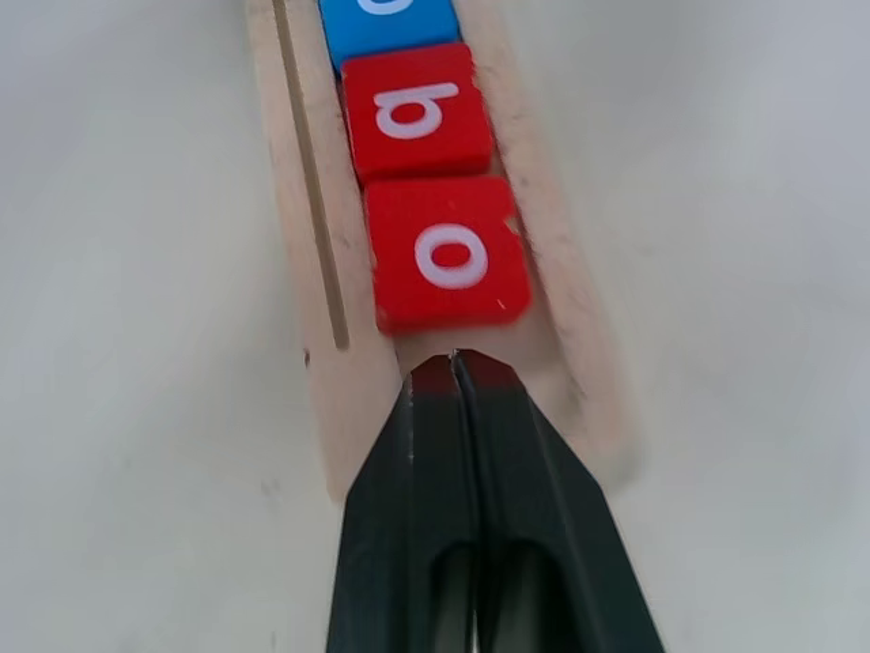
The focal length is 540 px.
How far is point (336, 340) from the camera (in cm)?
10.2
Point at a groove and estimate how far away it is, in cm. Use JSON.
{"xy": [297, 102], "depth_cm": 12.0}
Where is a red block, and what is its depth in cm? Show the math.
Pixel: (418, 121)
Endpoints: (349, 124), (485, 105)
Apparent size = √((485 − 349)² + (124 − 105)²) = 137 px
True size ≈ 2.9 cm
Depth = focal length × true size / apparent size = 540 × 2.9 / 137 = 11.4 cm
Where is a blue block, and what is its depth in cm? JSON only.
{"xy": [390, 26], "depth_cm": 12.0}
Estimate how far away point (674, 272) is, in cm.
11.8
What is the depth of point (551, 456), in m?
0.07
